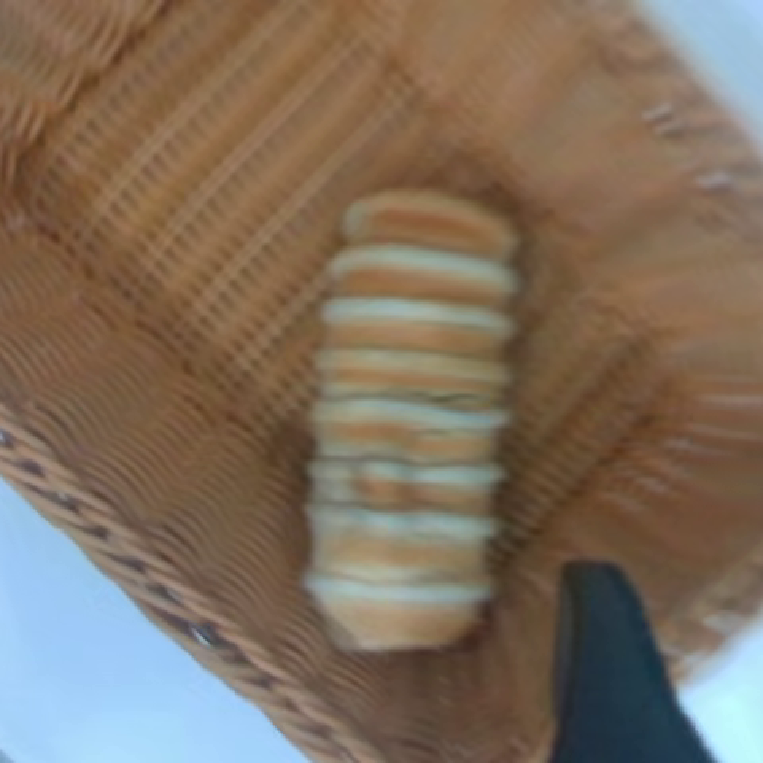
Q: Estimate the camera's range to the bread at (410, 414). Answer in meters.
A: around 0.301 meters
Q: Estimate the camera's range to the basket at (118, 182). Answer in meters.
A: around 0.335 meters
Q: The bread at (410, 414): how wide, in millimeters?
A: around 61 millimeters
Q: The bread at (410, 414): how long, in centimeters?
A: around 14.6 centimeters
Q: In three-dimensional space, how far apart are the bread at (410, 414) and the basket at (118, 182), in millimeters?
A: around 132 millimeters
